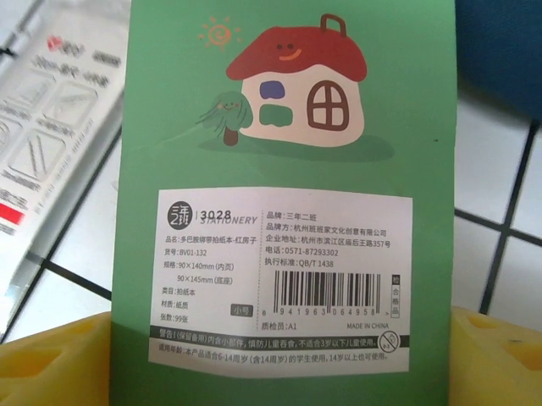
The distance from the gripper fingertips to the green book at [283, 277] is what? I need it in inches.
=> My estimate: 1.1 in.
